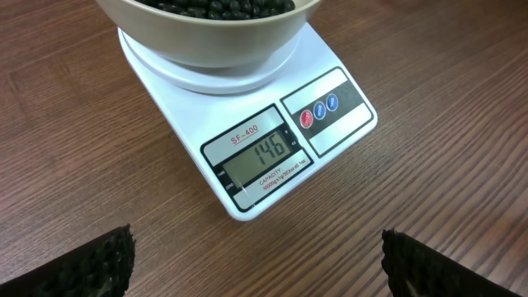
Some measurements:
[request] How far does the camera sit from the display near (261, 156) (cm)?
[reply] Depth: 19.7 cm.
[request] What's the distance from the claw tips to the bowl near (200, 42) (cm)?
[reply] 10.3 cm away.
[request] Calculate the tool-frame translation, excluding approach, that aligns the gripper with the scale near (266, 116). Use cm.
[reply] Slide 0.2 cm to the right and 0.4 cm up.
